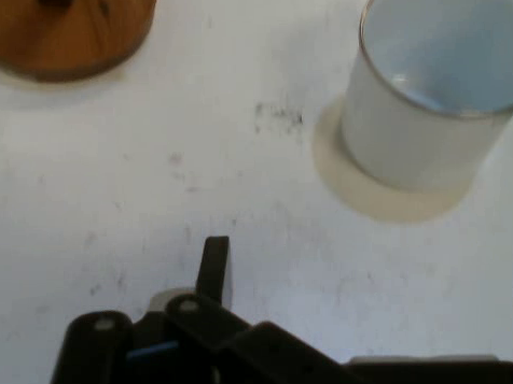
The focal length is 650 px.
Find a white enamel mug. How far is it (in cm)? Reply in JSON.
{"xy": [442, 83], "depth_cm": 46.0}
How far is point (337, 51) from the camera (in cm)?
49.4
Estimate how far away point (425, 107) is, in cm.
35.0
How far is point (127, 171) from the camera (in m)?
0.435
